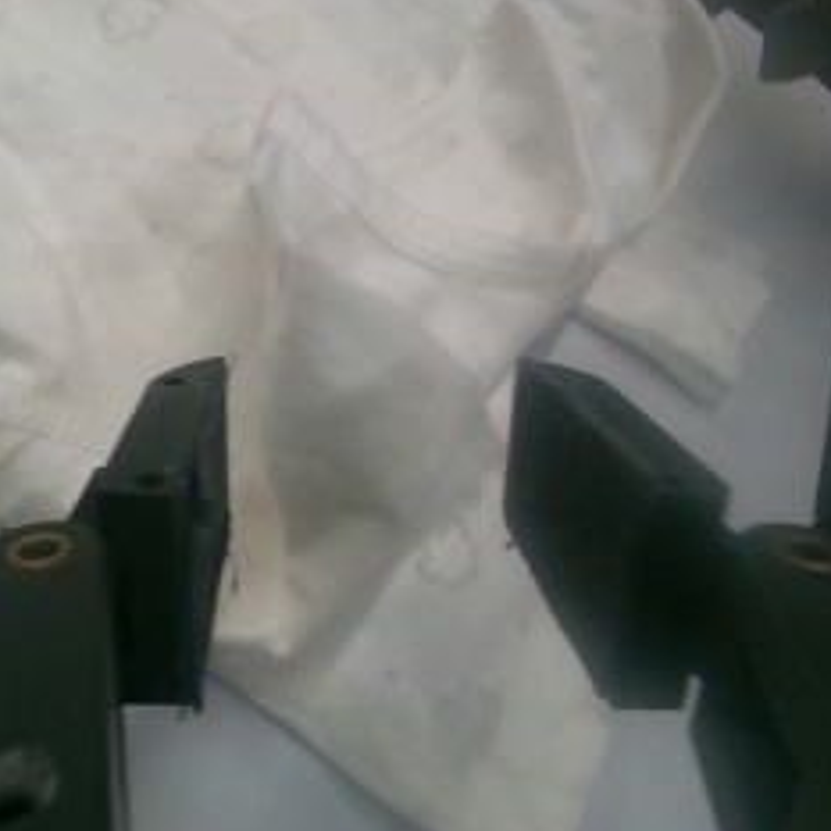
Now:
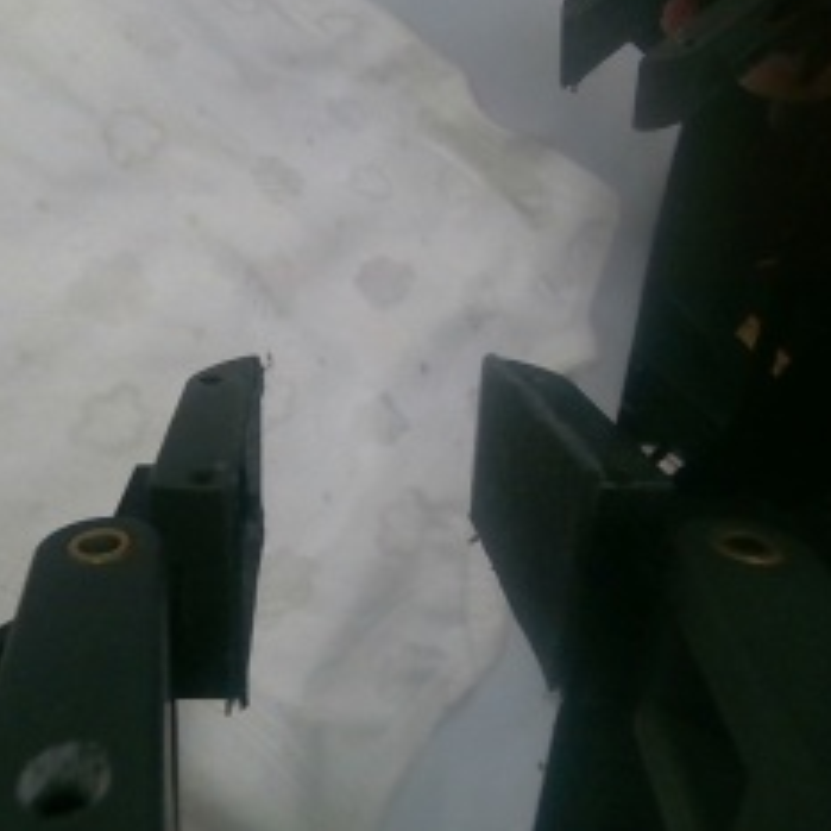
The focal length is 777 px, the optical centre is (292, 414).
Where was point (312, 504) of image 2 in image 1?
hidden
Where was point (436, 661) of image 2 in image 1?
hidden
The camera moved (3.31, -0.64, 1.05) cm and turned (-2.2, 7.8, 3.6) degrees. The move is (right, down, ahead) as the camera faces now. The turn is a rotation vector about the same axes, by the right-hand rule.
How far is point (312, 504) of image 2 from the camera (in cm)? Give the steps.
Same point in image 1: hidden, so can't triangulate
Estimated depth ≈ 17.0 cm
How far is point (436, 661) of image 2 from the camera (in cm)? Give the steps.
Same point in image 1: hidden, so can't triangulate
Estimated depth ≈ 16.7 cm
